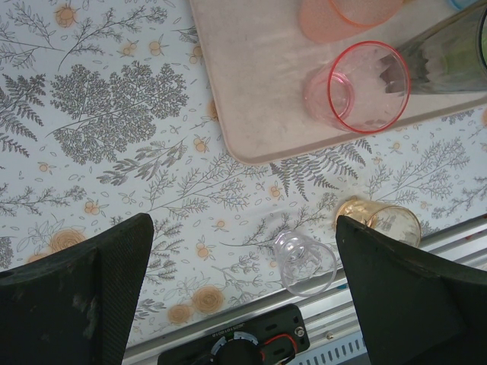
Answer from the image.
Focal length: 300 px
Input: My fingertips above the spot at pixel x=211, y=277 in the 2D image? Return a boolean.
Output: true
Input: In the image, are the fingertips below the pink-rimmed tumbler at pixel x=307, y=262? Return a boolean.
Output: false
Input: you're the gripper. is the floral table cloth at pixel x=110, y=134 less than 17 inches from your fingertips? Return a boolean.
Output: true
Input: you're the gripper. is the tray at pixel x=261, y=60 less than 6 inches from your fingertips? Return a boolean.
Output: false
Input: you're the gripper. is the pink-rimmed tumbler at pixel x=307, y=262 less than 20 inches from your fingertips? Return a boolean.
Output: true
